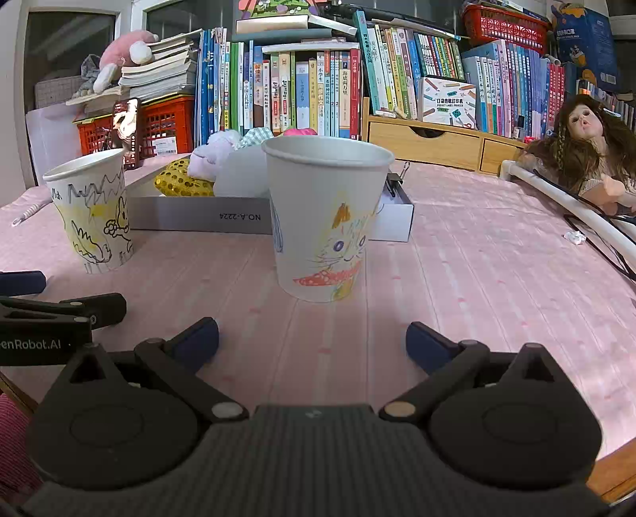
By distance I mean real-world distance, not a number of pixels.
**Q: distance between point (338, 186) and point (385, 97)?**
Roughly 52.9 cm

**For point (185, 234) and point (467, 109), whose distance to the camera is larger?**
Point (467, 109)

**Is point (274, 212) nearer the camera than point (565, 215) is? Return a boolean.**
True

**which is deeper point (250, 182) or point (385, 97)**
Point (385, 97)

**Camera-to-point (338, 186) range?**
Roughly 13.4 cm

